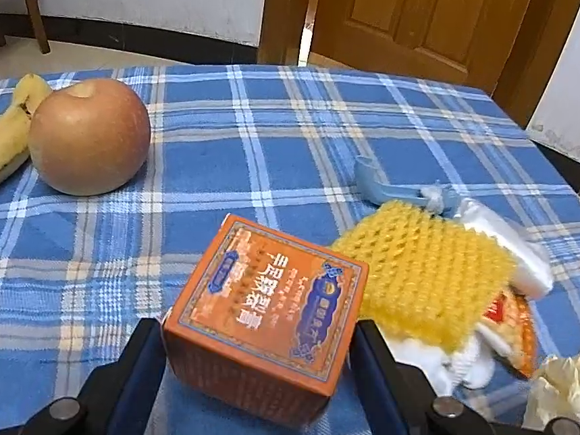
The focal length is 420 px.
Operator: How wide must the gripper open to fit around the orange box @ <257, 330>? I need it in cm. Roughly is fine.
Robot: Somewhere near 5 cm.
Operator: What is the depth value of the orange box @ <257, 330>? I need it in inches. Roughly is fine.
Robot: 4 in from the camera.
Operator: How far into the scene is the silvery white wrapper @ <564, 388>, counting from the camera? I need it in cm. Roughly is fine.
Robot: Roughly 11 cm from the viewpoint.
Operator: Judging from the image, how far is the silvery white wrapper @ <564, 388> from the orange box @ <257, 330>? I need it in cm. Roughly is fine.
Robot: Approximately 12 cm.
